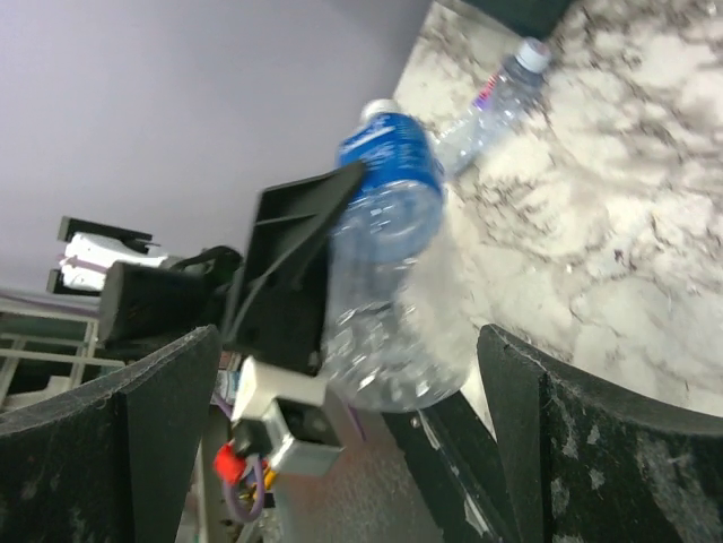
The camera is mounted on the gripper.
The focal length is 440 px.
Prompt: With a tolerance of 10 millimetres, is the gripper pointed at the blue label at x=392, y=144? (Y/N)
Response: N

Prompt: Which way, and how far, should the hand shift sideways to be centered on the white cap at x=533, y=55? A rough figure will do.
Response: Right: 176 millimetres

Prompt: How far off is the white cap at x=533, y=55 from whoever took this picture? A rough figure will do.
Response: Roughly 437 millimetres

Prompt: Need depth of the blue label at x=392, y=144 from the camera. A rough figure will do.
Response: Roughly 234 millimetres

